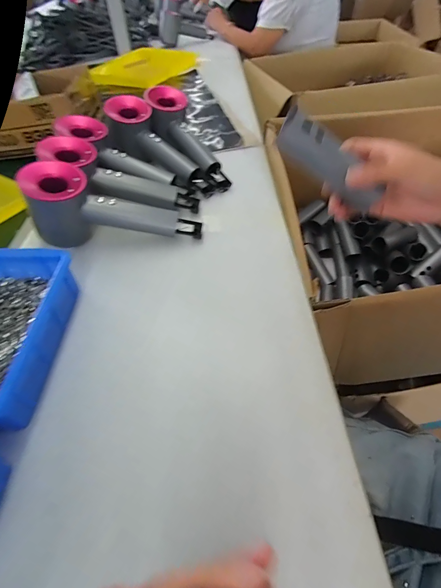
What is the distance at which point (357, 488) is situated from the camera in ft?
0.838

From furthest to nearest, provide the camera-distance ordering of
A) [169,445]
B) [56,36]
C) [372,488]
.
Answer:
[56,36]
[372,488]
[169,445]

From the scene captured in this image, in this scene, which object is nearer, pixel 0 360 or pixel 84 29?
pixel 0 360

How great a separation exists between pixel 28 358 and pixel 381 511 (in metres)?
0.414

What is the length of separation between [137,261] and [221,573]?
1.148ft

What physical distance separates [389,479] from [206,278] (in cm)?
33.0

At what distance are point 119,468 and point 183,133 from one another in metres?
0.522

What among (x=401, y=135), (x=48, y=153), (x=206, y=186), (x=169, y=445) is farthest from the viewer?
(x=401, y=135)

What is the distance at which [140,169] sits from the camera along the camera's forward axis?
0.491m

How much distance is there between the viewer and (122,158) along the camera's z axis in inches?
19.29

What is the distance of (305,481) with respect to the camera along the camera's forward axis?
269 millimetres

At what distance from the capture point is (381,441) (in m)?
0.388

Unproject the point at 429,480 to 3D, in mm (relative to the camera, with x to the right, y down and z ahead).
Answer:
(238, 213, 344)

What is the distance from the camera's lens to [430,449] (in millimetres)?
383

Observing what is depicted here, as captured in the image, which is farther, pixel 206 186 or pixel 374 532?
pixel 206 186

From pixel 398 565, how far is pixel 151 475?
0.269 metres

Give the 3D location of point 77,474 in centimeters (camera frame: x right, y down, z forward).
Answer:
(-11.7, 14.8, 24.8)

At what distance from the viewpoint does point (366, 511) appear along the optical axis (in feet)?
0.802

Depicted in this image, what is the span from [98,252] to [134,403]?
232 mm

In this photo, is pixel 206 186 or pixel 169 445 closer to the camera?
pixel 169 445

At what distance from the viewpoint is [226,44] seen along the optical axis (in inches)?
45.02

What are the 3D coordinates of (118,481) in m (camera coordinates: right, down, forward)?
(-0.086, 0.157, 0.253)

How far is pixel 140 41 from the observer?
3.667 feet
